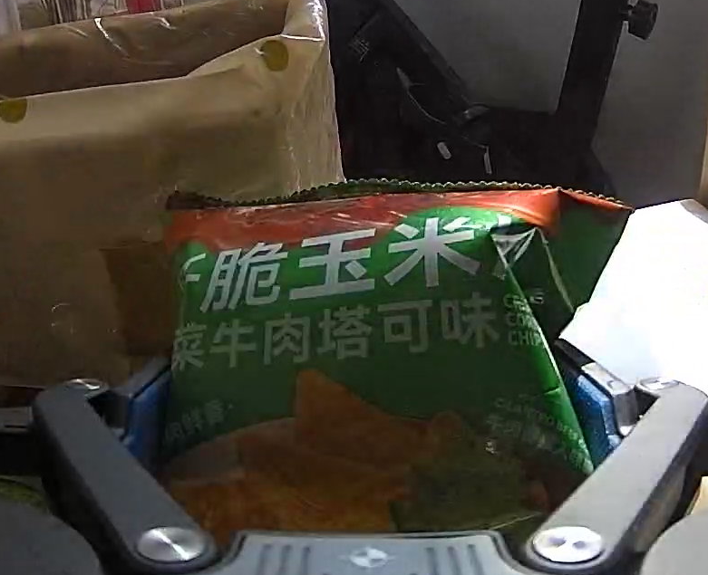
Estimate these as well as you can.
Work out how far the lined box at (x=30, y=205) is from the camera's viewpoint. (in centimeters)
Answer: approx. 21.2 centimeters
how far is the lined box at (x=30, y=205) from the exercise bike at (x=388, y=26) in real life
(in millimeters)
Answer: approx. 986 millimeters
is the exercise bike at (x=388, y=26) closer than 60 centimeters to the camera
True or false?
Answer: false
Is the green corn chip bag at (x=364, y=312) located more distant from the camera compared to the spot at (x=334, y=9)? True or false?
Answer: false
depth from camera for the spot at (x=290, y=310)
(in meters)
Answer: approx. 0.119 meters
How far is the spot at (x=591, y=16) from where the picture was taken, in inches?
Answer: approx. 32.5 inches
